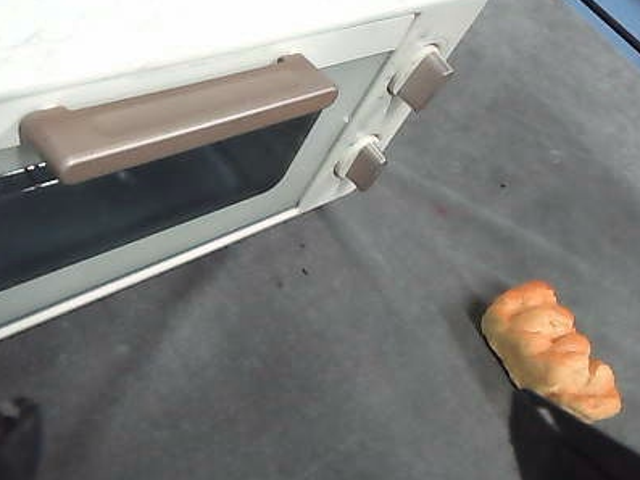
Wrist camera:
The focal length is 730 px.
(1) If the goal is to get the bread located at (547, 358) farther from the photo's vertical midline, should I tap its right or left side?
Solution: left
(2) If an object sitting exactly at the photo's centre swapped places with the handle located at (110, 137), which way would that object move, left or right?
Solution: left
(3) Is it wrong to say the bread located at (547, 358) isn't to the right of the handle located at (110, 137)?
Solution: yes
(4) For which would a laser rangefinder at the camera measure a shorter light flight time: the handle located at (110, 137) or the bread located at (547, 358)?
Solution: the handle
